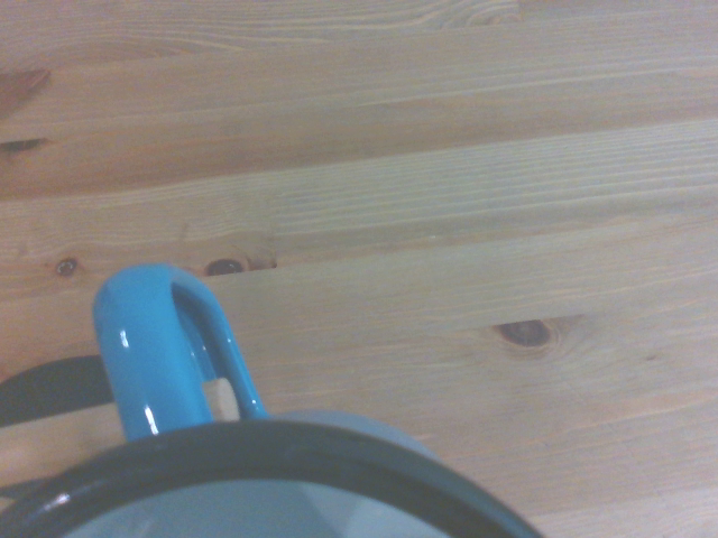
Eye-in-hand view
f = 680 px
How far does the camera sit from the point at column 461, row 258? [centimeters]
36.4 centimeters

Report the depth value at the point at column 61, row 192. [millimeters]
371 millimeters

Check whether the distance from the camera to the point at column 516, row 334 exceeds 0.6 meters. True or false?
false

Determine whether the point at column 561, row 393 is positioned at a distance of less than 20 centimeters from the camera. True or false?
false

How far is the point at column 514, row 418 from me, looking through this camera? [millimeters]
334 millimeters

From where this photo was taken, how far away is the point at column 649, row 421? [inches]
13.2 inches

